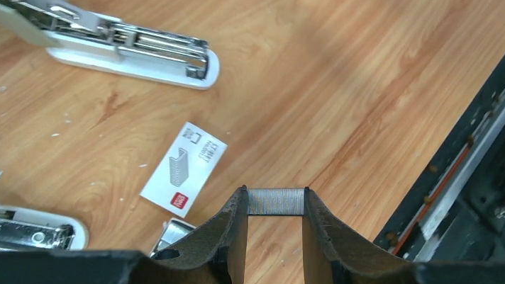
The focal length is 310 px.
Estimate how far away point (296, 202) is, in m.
0.14
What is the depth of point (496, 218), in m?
0.28
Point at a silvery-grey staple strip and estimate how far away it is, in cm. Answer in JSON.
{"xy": [273, 202], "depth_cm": 14.0}
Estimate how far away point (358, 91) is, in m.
0.26
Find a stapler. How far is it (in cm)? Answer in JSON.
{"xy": [87, 38], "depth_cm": 17.4}
